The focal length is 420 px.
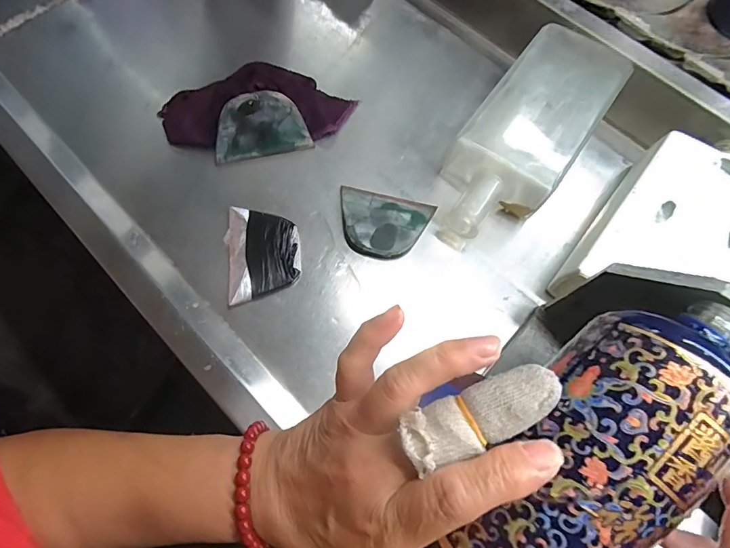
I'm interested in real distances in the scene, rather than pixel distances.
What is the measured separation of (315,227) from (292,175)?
59 millimetres

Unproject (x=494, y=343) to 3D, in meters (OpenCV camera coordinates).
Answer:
(0.055, 0.030, 0.191)

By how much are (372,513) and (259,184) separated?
291 mm

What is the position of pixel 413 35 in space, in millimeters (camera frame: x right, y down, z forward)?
(50, -259, 465)

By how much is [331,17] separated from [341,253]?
278 millimetres

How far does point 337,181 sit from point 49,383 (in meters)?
0.83

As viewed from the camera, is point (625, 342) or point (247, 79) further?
point (247, 79)

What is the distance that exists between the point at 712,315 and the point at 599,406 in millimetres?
89

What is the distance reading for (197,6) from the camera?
1.599 feet

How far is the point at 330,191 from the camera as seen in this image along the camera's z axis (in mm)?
384

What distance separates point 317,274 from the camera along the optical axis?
1.165 feet

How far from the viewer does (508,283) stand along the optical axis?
36.8 cm

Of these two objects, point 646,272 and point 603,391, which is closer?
point 603,391

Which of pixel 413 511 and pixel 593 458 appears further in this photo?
pixel 593 458

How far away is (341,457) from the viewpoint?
0.19 m

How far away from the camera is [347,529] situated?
0.609 feet

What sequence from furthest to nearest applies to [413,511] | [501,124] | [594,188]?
[594,188] → [501,124] → [413,511]

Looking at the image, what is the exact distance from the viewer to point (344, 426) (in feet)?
0.66

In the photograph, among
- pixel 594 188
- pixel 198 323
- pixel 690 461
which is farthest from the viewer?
pixel 594 188

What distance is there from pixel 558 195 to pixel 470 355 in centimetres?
27.7

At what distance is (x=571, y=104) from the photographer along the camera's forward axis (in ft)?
1.25

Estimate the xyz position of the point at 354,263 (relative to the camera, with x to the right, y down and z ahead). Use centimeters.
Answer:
(-1.1, -0.9, 36.1)

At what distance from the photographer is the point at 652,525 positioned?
196mm
